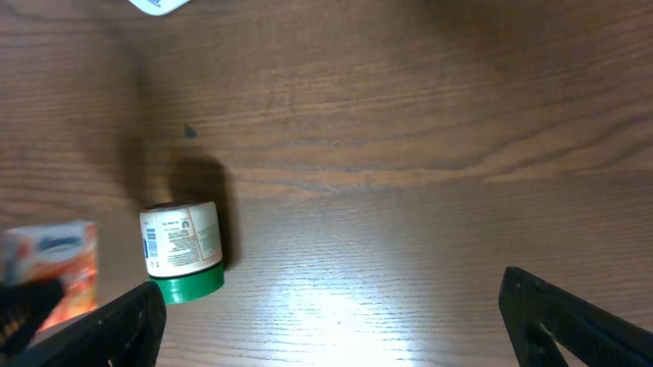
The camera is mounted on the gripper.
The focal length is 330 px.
What is the distance between the camera and point (51, 133), in mm? Number only.
Answer: 368
Find the depth of point (180, 136). Answer in mm. Number only.
Answer: 343
Point (455, 41) and point (348, 263): distance, in mm? Number only.
Answer: 228
How far does point (113, 143) lie from the point of view of this shot, in mm? Number only.
Answer: 356
What's the camera's distance to point (455, 41), in mm? Number only.
Answer: 296
Tell me the distance from the viewpoint to point (335, 155). Answer in mm. Number only.
Answer: 319
Between point (645, 169) and point (51, 133), what's the distance, in mm? Number only.
Answer: 586
Distance of point (348, 263) from the lens, in mm? Number only.
Answer: 323
